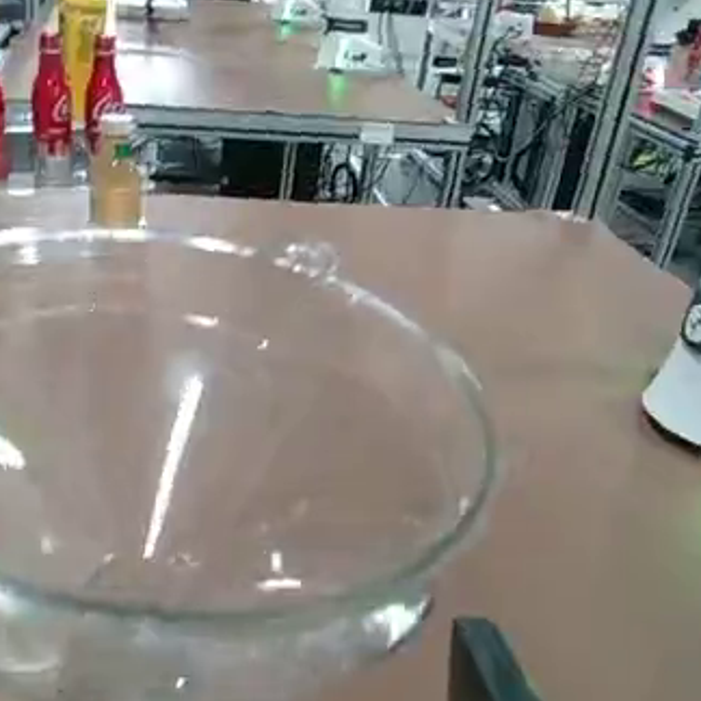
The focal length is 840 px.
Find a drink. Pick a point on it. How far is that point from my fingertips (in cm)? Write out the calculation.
Where the fingertips would meet: at (208, 630), depth: about 15.6 cm
Drink: at (48, 85), depth: about 107.8 cm
Forward = object depth - fingertip depth = 107.8 - 15.6 = 92.2 cm
Right of the fingertips: about -25.4 cm
Down from the fingertips: about -40.2 cm
Distance = sqrt(forward^2 + right^2 + down^2) = sqrt(92.2^2 + (-25.4)^2 + (-40.2)^2) = 103.7 cm
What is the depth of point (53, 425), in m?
0.174
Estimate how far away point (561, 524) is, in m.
0.710
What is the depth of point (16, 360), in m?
0.176
